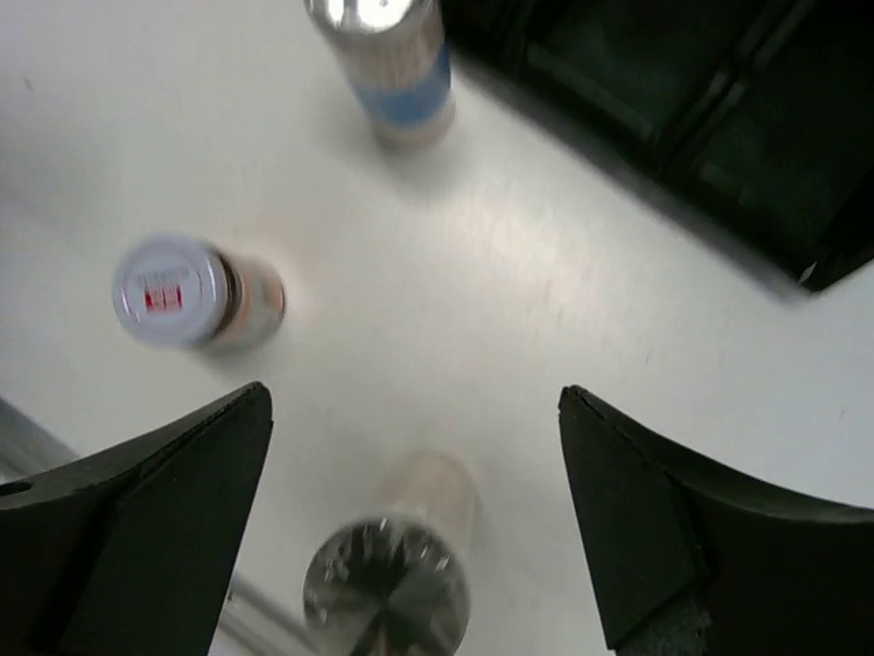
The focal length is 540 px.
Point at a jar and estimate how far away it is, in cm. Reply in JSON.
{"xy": [183, 293], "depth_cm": 28.2}
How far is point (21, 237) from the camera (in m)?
0.397
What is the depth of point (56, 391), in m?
0.392
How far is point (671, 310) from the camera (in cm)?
35.0
